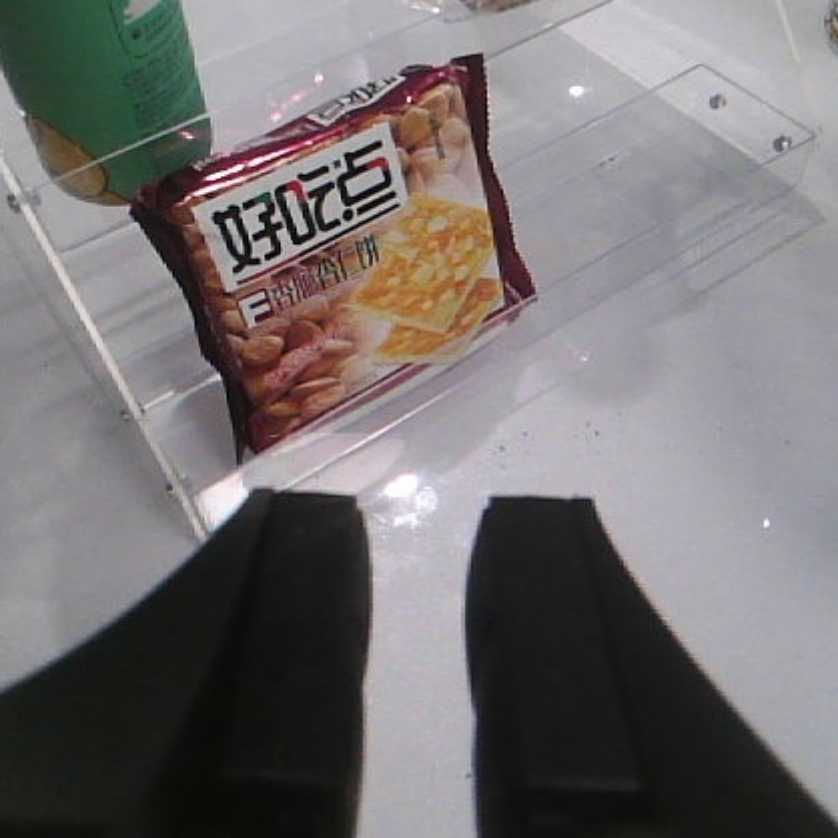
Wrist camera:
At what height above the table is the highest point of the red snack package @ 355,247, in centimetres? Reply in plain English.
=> It reaches 12.6 cm.
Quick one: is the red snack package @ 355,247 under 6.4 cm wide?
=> Nope.
